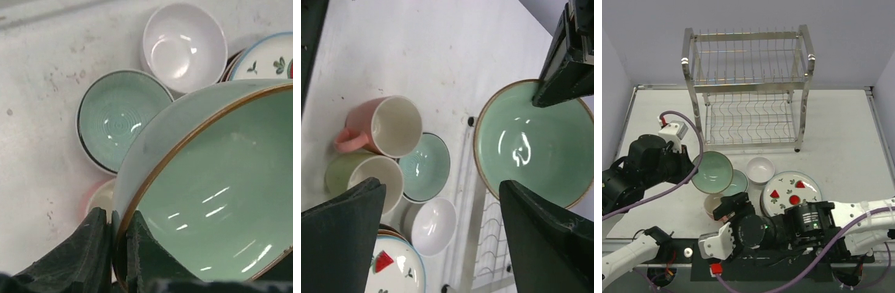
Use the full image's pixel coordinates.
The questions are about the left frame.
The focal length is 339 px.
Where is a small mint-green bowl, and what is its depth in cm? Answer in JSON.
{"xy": [118, 118], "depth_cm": 38.6}
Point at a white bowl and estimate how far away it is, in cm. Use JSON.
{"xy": [183, 47], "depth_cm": 45.3}
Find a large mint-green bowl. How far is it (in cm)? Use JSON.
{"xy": [238, 181], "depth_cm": 18.2}
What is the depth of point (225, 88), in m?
0.119
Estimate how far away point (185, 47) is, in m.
0.453
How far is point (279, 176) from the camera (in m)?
0.176
